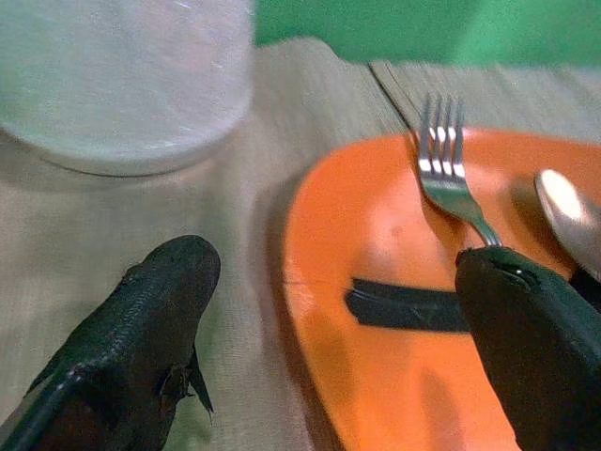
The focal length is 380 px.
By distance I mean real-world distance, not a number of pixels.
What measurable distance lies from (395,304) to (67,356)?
10.8 centimetres

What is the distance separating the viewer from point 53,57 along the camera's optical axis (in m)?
0.110

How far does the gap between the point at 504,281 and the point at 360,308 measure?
0.063m

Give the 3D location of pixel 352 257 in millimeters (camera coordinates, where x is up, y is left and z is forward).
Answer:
(-13, -19, 147)

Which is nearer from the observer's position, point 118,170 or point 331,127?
point 118,170

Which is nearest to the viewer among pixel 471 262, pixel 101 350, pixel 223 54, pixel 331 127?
pixel 101 350

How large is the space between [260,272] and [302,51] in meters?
0.159

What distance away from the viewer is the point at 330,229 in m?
0.150

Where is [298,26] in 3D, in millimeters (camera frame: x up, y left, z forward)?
(120, 3, 230)

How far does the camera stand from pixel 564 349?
0.206 ft

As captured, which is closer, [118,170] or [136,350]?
[136,350]

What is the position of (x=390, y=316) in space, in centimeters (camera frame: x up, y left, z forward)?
(-3.3, -3.1, 13.7)

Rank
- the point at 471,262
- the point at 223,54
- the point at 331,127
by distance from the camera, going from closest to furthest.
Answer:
the point at 471,262 < the point at 223,54 < the point at 331,127

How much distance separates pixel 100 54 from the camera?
0.370 feet

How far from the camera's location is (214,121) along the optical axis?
15.6 cm

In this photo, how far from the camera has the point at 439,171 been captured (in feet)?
0.607

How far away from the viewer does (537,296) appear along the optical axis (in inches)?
2.77

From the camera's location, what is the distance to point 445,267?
0.158m

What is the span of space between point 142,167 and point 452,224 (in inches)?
5.27

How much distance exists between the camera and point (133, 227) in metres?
0.147

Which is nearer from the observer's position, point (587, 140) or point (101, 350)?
point (101, 350)

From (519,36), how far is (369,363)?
11.30 inches

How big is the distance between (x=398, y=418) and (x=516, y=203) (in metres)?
0.126
